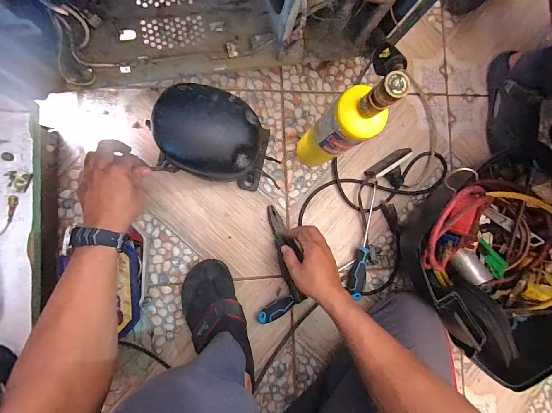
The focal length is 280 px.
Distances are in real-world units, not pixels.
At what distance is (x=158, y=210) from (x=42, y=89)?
262 millimetres

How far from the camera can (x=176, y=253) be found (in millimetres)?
575

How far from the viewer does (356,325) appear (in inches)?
16.19

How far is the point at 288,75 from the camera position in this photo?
62.2cm

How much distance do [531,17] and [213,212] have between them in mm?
963

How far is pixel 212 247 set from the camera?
588 mm

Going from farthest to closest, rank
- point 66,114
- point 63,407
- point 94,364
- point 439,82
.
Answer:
point 439,82, point 66,114, point 94,364, point 63,407

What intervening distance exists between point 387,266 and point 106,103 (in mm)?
686

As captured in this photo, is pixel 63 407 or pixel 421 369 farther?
pixel 421 369

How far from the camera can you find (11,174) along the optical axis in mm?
427

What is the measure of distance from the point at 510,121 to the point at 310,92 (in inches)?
16.81

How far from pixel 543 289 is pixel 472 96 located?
459mm

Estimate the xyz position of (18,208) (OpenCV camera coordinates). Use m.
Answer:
(-0.392, 0.003, 0.429)

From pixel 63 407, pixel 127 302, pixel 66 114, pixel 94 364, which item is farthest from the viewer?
pixel 66 114

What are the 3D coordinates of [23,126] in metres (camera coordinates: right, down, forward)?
(-0.385, -0.123, 0.431)

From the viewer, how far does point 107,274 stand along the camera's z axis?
36.4 cm

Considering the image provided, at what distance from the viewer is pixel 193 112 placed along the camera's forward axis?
409 mm

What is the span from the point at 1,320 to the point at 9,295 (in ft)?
0.118

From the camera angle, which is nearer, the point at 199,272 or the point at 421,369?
the point at 421,369

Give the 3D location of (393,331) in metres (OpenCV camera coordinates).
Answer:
(0.211, 0.224, 0.507)

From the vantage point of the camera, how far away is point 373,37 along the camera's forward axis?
0.512 m

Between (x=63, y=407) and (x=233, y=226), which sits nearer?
(x=63, y=407)

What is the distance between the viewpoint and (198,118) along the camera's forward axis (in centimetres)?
41.2
